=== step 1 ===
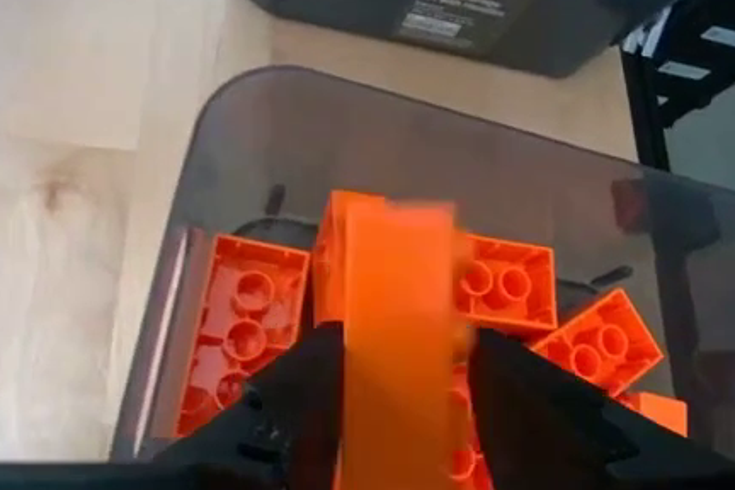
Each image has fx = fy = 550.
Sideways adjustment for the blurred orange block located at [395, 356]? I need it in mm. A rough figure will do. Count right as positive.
-4
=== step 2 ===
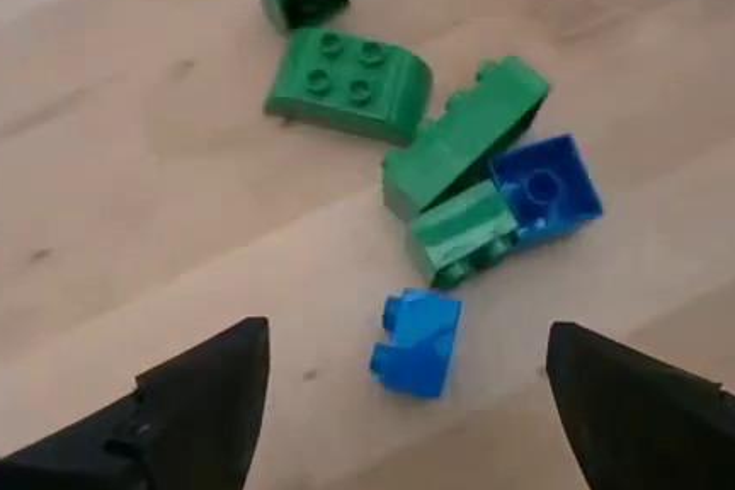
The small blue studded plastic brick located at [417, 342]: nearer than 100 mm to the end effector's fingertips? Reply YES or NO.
YES
